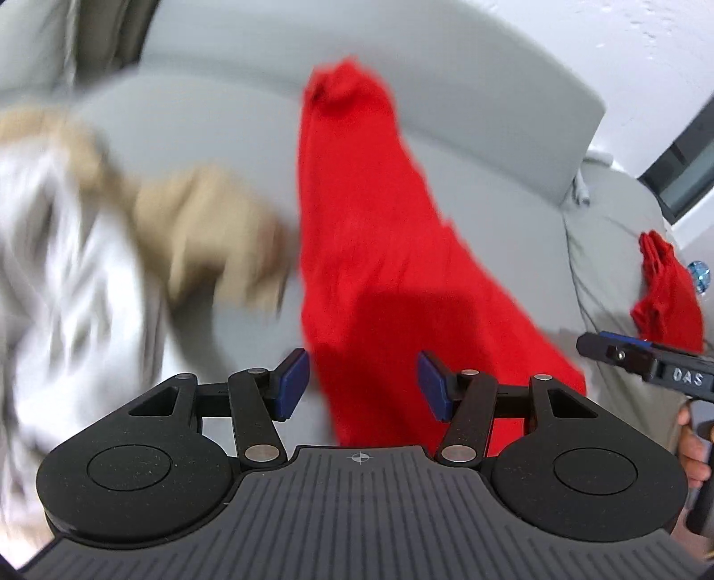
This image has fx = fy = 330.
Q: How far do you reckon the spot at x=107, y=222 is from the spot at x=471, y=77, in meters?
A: 0.545 m.
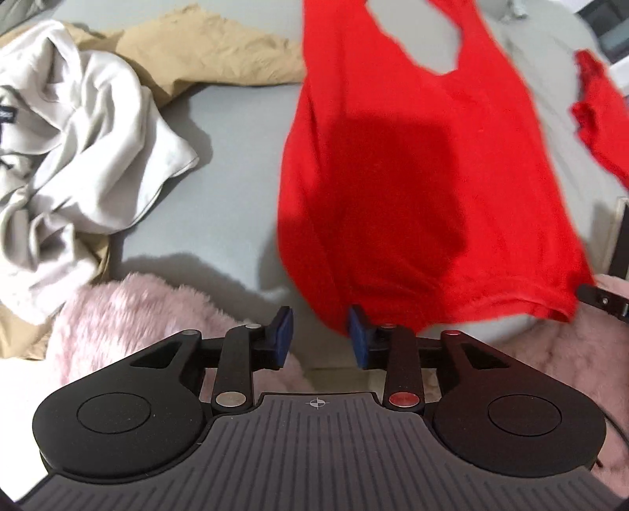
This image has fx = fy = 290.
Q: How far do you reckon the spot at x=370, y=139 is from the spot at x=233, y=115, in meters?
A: 0.100 m.
